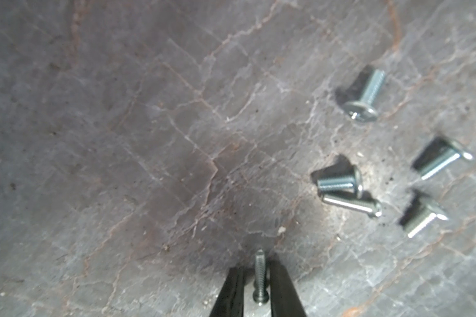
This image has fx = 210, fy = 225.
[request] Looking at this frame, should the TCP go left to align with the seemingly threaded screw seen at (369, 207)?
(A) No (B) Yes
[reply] A
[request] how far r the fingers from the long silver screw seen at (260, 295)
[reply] 0.7 cm
